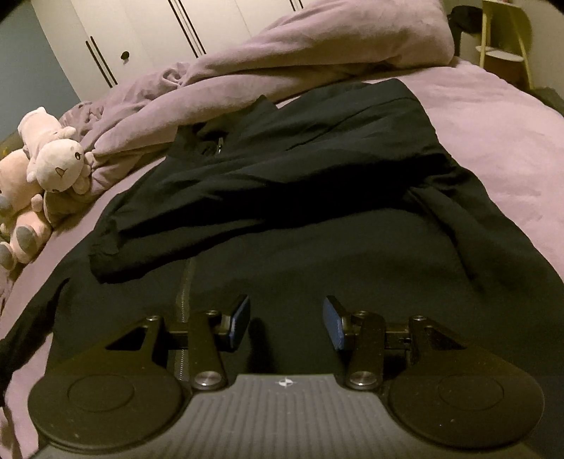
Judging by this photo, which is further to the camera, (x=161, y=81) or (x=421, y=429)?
(x=161, y=81)

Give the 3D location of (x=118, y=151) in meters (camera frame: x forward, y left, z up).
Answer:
(0.545, 0.429, 0.229)

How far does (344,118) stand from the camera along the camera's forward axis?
26.5cm

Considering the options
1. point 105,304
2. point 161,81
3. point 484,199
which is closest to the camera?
point 484,199

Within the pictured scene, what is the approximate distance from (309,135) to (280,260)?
0.519 feet

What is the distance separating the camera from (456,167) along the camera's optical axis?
6.89 inches

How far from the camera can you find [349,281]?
0.562 ft

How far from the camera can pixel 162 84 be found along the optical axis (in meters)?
0.56

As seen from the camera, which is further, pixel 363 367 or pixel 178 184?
pixel 178 184

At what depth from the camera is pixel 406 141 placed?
0.650 feet

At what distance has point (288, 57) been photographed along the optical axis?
1.433 feet

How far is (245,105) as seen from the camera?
49.3cm

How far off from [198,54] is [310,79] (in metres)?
1.66

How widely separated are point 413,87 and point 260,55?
30.8cm

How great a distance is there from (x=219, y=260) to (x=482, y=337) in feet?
0.69

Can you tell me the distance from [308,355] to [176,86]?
71.5 cm

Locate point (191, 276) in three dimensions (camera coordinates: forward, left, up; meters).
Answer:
(0.230, 0.087, -0.034)

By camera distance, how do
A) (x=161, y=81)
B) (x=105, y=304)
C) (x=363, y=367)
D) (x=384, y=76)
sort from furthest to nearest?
(x=161, y=81), (x=384, y=76), (x=105, y=304), (x=363, y=367)

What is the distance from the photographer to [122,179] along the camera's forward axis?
0.61 meters

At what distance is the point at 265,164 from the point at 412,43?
0.44 meters

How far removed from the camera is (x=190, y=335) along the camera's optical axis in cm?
7.8

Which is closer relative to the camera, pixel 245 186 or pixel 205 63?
pixel 245 186

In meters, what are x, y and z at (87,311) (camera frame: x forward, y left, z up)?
(0.243, 0.242, -0.087)
